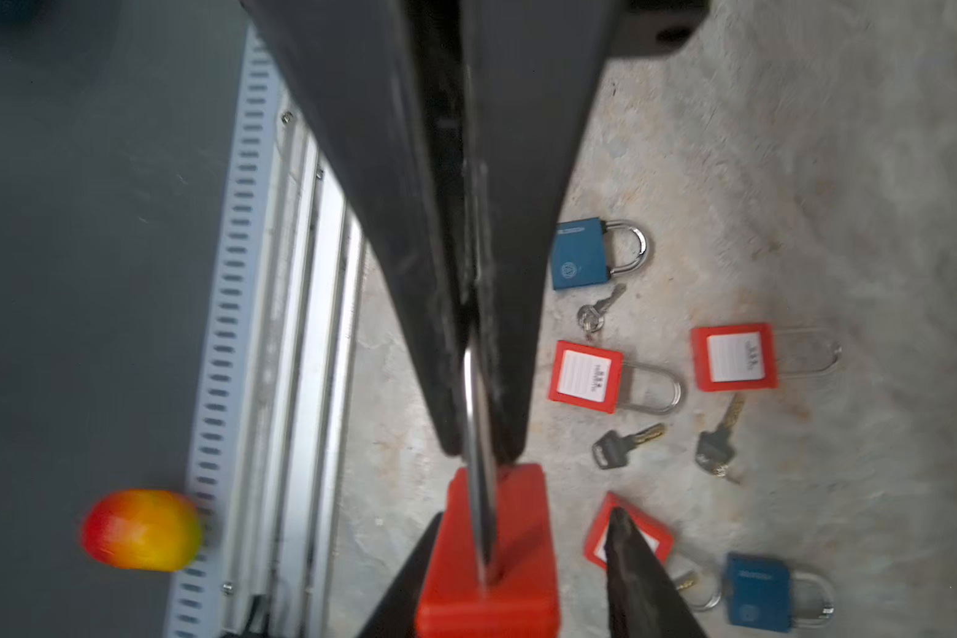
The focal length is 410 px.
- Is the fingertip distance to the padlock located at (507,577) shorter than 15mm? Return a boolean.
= false
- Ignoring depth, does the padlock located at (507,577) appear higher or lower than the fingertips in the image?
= lower
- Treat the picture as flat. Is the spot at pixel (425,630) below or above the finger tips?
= below
